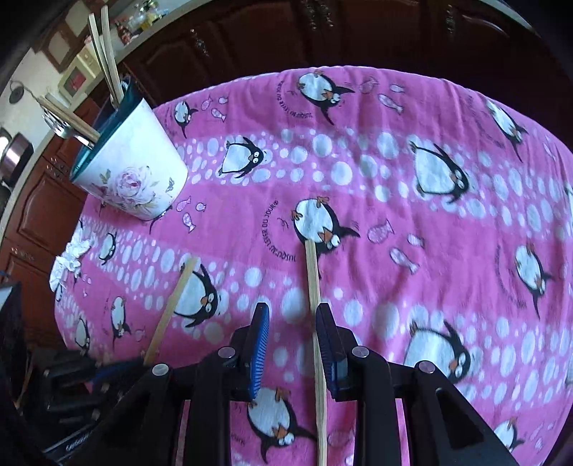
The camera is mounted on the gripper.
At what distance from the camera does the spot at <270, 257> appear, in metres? It's about 0.162m away.
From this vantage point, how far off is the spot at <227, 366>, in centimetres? The spot at <227, 366> sits about 7.2cm away.
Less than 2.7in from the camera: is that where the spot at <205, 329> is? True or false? false
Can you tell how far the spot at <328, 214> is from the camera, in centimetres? 16.2cm from the camera.
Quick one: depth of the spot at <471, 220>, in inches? Around 5.0in.
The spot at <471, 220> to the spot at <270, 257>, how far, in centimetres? About 16.2cm, straight-line.
